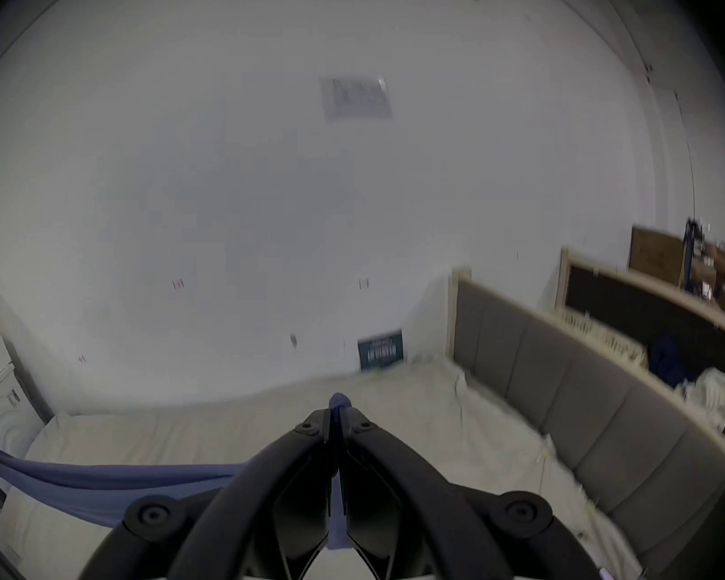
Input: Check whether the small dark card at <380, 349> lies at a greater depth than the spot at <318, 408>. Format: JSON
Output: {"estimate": true}
